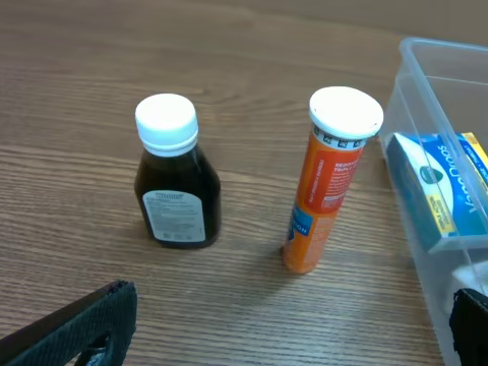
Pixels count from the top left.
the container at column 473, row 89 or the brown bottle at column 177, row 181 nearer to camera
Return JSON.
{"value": "brown bottle"}

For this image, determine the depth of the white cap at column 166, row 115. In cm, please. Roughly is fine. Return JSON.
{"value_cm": 17}

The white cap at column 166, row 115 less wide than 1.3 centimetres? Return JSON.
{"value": false}

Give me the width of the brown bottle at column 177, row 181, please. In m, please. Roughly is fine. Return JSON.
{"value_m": 0.04}

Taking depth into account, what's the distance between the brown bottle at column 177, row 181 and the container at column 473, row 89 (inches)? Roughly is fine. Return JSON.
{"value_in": 12}

